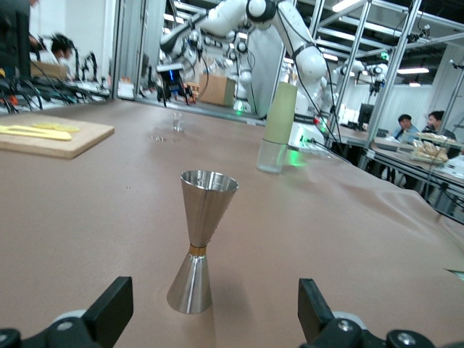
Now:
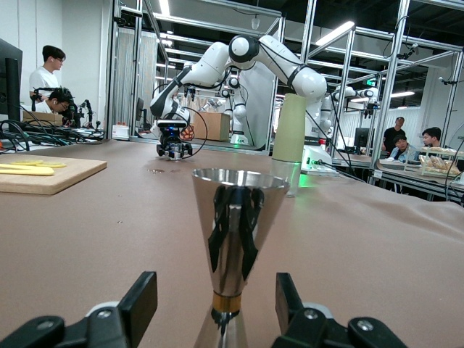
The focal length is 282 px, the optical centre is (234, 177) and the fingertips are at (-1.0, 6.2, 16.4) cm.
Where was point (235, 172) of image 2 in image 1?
[208, 172]
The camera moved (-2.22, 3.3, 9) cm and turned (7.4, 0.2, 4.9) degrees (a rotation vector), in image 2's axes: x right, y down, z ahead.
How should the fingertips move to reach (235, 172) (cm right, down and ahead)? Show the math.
In image 1: (208, 172)
Lens distortion: small
Corrected for the turn = (208, 172) rotated by (-7.4, -0.2, -4.9) degrees = (208, 211)
Parallax in y = 211 - 172 = 39 px
Pixels from centre = 211 - 177 = 34 px
Depth = (focal length * move down - pixels from centre * move ahead) / parallax = (282 * 3.3 - 34 * 9) / 39 = (930.6 - 306) / 39 = 624.6 / 39 = 16.0 cm
Right of the camera = (x - centre x) * depth / focal length = (235 - 234) * 16.0 / 282 = 0.1 cm
Down from the camera = (y - centre y) * depth / focal length = (172 - 177) * 16.0 / 282 = -0.3 cm
From the fingertips = (right, down, depth) - fingertips = (0.1, -0.3, 16.0) - (-1.0, 6.2, 16.4) = (1.1, -6.5, -0.4) cm
Is that point where the fingertips would close? no
